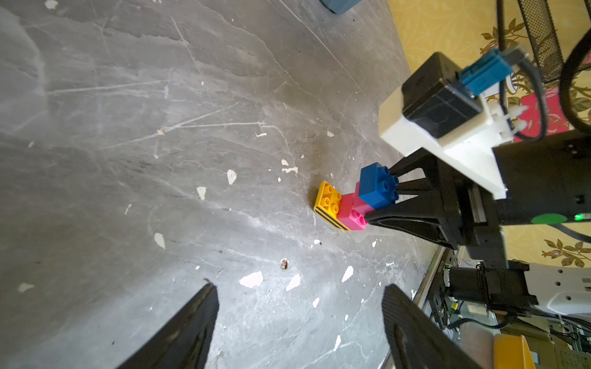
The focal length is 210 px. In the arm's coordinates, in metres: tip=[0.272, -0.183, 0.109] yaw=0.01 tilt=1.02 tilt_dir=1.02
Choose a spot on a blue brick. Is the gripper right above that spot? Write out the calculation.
Blue brick: at (377, 187)
Where the gripper would land: (217, 278)
Gap right in the picture ≈ 0.100 m
Gap up in the picture ≈ 0.070 m
Picture right, in the arm's axes = (cos(yaw), sin(yaw)) = (cos(0.01), sin(0.01)) = (1.000, 0.010)
Picture up, in the arm's axes = (-sin(yaw), cos(yaw)) = (-0.010, 1.000)
Move = gap right * picture right + gap up * picture up = 0.100 * (1.000, 0.010) + 0.070 * (-0.010, 1.000) = (0.099, 0.071) m
New position = tip + move = (0.272, -0.183) + (0.099, 0.071) = (0.371, -0.112) m
Distance to move = sqrt(0.099^2 + 0.071^2) = 0.122 m
Lined up (within 0.02 m)? 0.122 >= 0.02, so no
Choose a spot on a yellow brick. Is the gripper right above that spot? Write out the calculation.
Yellow brick: at (327, 199)
Where the gripper would land: (217, 278)
Gap right in the picture ≈ 0.108 m
Gap up in the picture ≈ 0.073 m
Picture right, in the arm's axes = (cos(yaw), sin(yaw)) = (cos(0.01), sin(0.01)) = (1.000, 0.010)
Picture up, in the arm's axes = (-sin(yaw), cos(yaw)) = (-0.010, 1.000)
Move = gap right * picture right + gap up * picture up = 0.108 * (1.000, 0.010) + 0.073 * (-0.010, 1.000) = (0.107, 0.074) m
New position = tip + move = (0.272, -0.183) + (0.107, 0.074) = (0.379, -0.109) m
Distance to move = sqrt(0.107^2 + 0.074^2) = 0.130 m
Lined up (within 0.02 m)? 0.130 >= 0.02, so no
